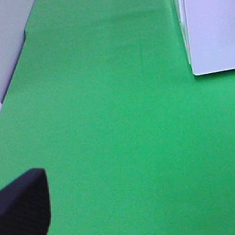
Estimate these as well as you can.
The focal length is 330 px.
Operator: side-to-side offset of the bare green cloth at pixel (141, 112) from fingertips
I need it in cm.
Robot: 1.4 centimeters to the left
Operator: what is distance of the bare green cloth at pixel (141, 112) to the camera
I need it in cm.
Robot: 53.9 centimeters
